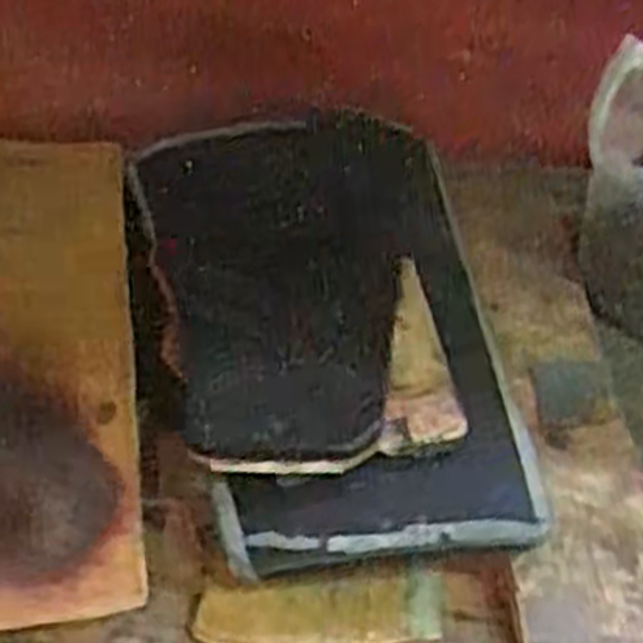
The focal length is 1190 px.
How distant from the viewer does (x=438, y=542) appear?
2.119 feet

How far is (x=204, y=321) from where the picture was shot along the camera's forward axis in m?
0.81

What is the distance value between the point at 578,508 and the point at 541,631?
3.53 inches

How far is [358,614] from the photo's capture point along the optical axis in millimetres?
648

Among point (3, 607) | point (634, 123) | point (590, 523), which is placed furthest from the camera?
point (634, 123)

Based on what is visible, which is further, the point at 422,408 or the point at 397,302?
the point at 397,302

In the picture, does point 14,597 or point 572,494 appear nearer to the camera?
point 14,597

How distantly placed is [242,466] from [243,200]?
0.18 m

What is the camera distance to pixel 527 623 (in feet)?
2.04

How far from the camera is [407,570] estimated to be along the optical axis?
0.67 metres

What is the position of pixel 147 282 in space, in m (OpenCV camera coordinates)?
(-0.118, -0.026, 0.799)

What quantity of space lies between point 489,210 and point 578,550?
36.4cm

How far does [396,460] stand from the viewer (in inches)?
26.83

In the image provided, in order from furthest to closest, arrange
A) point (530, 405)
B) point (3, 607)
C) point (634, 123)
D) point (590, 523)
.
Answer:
point (634, 123) > point (530, 405) > point (590, 523) > point (3, 607)

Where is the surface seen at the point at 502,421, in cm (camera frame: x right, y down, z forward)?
(10.4, 5.7, 68.7)

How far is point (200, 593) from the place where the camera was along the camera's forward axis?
2.131ft

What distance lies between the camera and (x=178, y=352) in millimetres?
834

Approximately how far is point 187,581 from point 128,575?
0.143ft

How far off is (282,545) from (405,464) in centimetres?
8.5

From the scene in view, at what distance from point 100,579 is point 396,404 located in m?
0.20

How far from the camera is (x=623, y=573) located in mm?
647

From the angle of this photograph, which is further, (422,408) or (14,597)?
(422,408)

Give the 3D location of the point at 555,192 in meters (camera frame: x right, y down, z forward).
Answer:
(0.181, -0.100, 0.919)
